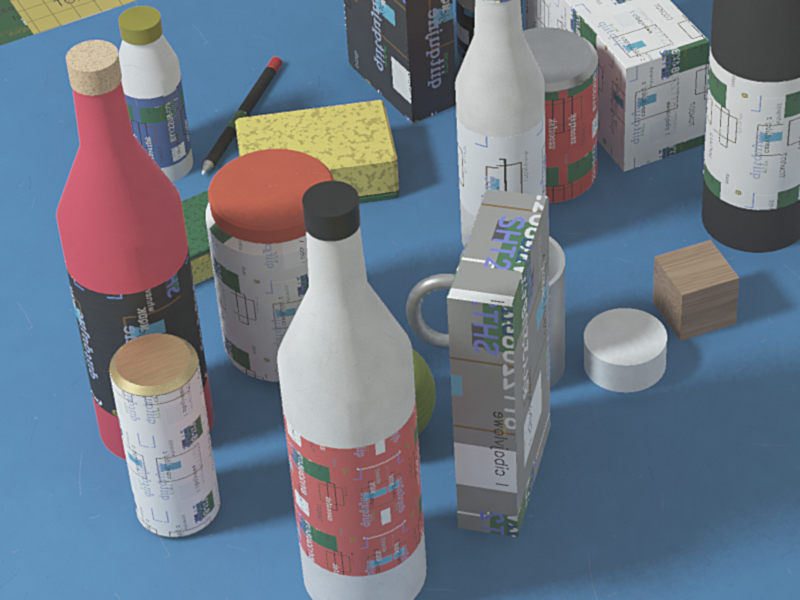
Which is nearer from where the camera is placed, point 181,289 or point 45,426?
point 181,289

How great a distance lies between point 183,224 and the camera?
1387 millimetres

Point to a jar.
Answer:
(260,251)

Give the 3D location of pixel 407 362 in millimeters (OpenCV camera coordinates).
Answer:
(4, 35, 1266)

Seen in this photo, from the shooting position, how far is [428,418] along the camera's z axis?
1456 mm

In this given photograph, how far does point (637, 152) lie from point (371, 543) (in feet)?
1.508

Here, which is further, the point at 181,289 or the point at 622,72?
the point at 622,72

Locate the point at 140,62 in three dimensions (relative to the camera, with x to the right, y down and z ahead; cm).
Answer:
(-18.5, -16.9, 161.9)

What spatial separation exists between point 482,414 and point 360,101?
18.28 inches

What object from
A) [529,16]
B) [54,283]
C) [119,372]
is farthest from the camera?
[529,16]

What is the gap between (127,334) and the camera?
139.9 cm

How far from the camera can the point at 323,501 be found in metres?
1.309

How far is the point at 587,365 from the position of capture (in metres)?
1.512

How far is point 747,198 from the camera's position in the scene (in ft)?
5.142

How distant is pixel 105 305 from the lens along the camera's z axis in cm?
138.5

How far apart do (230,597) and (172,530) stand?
0.061m

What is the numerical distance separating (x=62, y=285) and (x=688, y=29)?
48.4cm

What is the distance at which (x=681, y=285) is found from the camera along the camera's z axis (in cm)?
151.6
